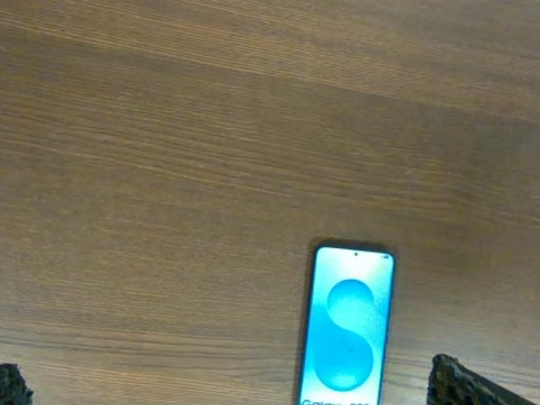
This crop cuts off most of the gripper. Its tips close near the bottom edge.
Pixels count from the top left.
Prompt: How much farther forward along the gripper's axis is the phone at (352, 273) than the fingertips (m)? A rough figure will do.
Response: The fingertips would come level with the phone at (352, 273) after a forward move of 0.26 metres.

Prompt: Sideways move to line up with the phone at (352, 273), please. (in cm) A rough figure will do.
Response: Taken left-right from the claw, the phone at (352, 273) is located 11 centimetres to the right.

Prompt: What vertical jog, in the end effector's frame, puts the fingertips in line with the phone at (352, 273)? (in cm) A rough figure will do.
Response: The up/down move of the end effector in its own frame that lines it up with the phone at (352, 273) is 13 centimetres down.

